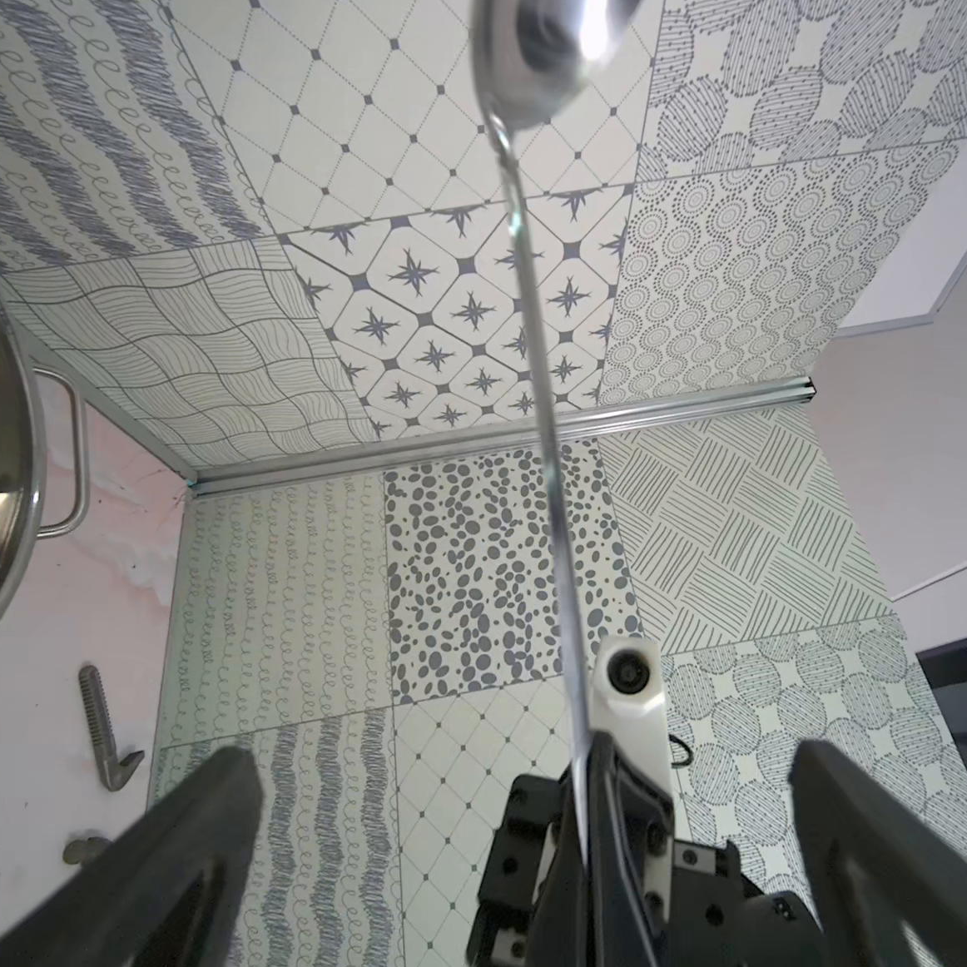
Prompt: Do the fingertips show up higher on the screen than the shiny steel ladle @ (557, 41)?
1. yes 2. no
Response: 2. no

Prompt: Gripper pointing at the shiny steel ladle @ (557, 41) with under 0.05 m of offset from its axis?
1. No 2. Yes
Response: 1. No

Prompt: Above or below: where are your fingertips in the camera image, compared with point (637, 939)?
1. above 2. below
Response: 1. above

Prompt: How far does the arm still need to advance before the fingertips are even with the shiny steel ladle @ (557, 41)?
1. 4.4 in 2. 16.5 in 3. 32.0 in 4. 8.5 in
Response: 1. 4.4 in

